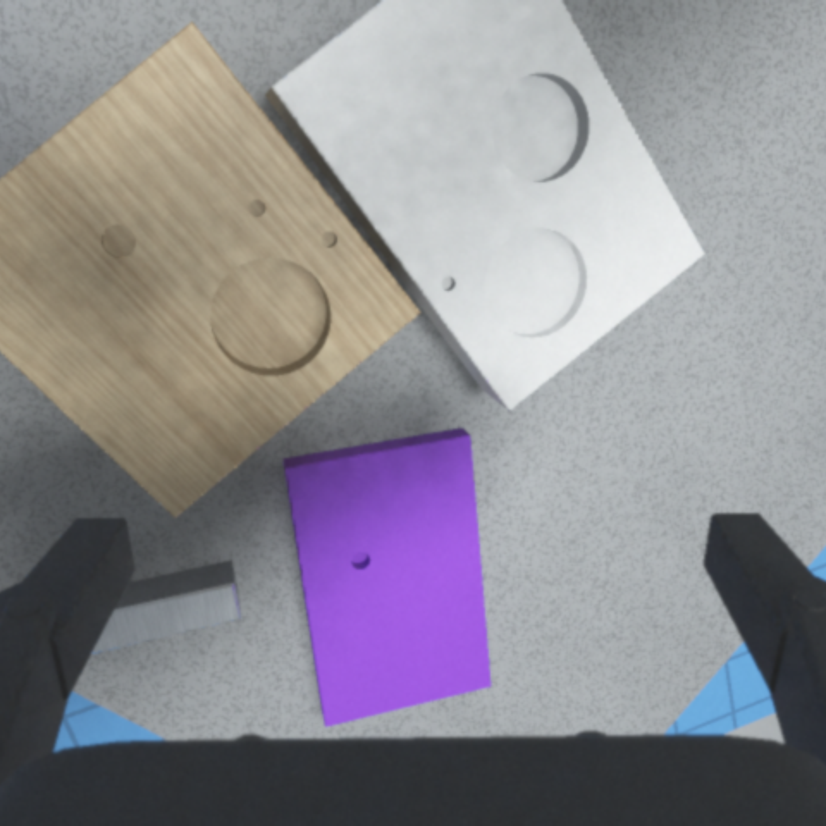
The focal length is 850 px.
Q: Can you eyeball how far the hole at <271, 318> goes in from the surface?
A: 1 centimetre
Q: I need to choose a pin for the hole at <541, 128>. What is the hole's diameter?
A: 3 centimetres
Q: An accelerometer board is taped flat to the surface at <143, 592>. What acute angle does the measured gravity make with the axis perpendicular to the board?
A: 90 degrees
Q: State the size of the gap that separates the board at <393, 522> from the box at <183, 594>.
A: 2 centimetres
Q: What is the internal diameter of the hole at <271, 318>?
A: 3 centimetres
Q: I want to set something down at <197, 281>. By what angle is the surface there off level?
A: 0 degrees
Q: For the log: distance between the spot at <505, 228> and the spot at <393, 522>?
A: 11 centimetres
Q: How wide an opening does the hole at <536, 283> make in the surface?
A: 3 centimetres
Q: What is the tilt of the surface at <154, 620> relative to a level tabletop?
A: 0 degrees
